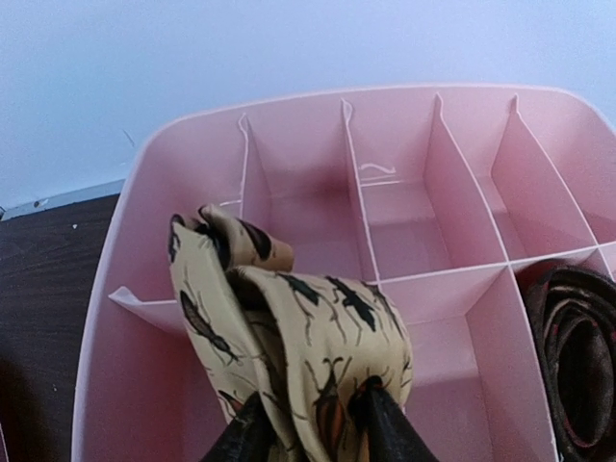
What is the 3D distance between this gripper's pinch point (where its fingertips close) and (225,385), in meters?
0.03

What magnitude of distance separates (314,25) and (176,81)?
0.389 feet

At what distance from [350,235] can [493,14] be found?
0.21m

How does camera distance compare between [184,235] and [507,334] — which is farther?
[507,334]

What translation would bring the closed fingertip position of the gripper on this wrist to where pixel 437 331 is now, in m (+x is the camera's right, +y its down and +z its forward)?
(0.069, 0.001, 0.082)

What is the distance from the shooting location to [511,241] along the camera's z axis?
198 millimetres

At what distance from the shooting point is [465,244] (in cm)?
17.2

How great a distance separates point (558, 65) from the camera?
206 mm

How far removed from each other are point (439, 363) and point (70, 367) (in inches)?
10.20

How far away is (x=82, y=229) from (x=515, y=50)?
423mm

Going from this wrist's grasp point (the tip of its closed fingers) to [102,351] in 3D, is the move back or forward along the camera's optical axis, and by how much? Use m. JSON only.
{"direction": "forward", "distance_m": 0.023}

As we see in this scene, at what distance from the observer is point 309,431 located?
61mm

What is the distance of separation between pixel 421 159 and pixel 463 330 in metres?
0.12

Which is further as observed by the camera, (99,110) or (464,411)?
(99,110)

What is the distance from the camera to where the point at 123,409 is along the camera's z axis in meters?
0.12

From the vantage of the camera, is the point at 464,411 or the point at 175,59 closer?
the point at 464,411

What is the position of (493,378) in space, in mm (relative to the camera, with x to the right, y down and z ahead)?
(92, 72, 141)

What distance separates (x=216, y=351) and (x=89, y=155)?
316 mm

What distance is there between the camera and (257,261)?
0.328ft

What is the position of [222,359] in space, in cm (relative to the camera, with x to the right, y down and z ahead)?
(-2.4, 3.0, 7.6)

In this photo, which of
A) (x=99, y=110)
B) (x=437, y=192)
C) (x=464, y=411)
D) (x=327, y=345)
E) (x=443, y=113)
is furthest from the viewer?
(x=99, y=110)

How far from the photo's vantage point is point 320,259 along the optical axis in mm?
211

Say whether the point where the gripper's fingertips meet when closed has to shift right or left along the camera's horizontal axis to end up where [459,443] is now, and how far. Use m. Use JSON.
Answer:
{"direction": "right", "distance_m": 0.076}

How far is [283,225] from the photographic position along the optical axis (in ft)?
0.74

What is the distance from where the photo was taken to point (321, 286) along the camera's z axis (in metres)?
0.08

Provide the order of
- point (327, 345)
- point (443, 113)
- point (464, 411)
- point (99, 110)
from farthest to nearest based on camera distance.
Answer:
point (99, 110)
point (443, 113)
point (464, 411)
point (327, 345)

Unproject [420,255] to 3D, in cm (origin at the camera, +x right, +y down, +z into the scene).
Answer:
(6.7, 1.0, 20.3)
